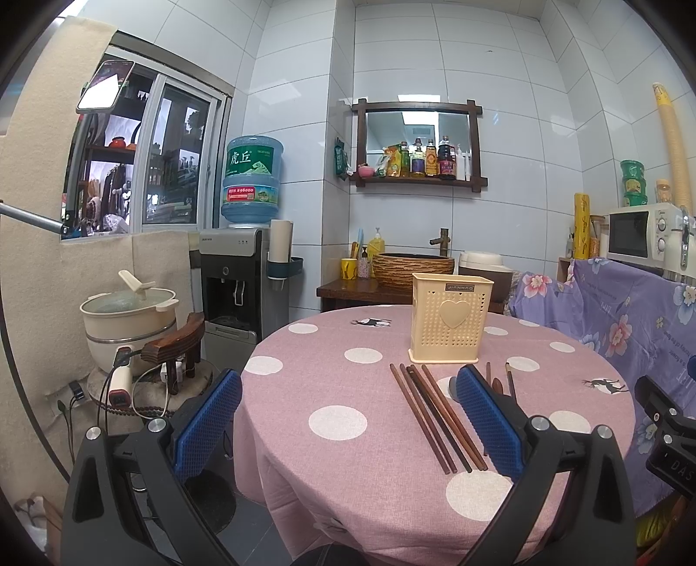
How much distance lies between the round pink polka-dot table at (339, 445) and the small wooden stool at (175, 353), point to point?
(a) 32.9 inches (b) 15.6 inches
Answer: b
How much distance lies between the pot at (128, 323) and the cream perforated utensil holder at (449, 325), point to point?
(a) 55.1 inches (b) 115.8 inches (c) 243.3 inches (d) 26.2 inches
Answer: d
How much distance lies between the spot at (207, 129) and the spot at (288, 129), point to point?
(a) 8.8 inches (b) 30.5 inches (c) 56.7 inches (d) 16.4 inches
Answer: d
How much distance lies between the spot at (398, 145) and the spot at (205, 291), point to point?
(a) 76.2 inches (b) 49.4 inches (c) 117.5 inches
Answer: b
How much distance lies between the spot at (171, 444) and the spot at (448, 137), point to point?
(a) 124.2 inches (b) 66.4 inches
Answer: b
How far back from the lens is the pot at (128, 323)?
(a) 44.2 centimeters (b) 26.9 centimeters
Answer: a
